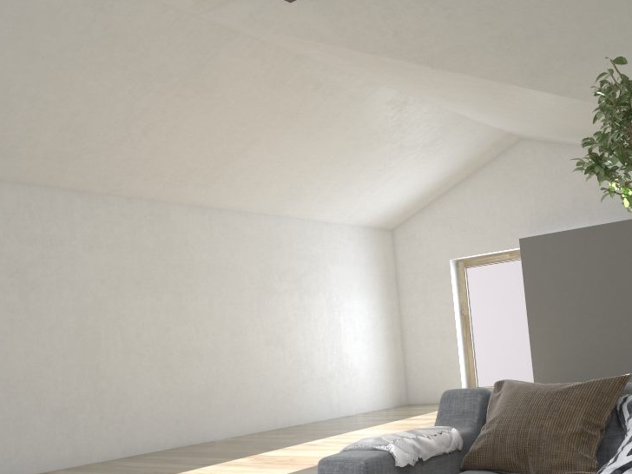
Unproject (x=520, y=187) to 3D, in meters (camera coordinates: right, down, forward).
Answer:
(2.89, -0.69, 10.96)

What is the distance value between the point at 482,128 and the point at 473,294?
8.64ft

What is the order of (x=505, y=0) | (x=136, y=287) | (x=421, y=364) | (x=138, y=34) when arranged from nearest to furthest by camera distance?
(x=505, y=0)
(x=138, y=34)
(x=136, y=287)
(x=421, y=364)

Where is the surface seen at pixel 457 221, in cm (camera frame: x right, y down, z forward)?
(211, -22, 1158)

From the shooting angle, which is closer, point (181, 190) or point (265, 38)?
point (265, 38)

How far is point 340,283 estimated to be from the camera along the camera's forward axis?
11083 millimetres

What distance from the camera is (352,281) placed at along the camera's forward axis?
1131cm

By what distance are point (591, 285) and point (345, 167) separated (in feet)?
11.5

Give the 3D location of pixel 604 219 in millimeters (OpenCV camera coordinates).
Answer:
(3797, -228, 10155)

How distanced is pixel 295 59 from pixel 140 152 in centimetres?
181

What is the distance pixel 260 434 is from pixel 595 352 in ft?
14.4

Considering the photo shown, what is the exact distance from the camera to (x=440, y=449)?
2.67 metres

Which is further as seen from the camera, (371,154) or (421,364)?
(421,364)

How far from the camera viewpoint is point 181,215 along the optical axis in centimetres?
899

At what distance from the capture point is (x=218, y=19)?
6399 millimetres

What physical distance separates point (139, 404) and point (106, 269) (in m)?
1.47

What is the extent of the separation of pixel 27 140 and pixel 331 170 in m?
3.87

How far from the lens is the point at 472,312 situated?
1153 cm

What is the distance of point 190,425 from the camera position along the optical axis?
8564 millimetres

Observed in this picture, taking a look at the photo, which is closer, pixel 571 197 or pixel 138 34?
pixel 138 34

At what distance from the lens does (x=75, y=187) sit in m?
7.91

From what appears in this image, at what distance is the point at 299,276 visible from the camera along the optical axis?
10422 millimetres

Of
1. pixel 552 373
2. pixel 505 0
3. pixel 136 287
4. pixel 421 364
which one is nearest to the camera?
pixel 505 0
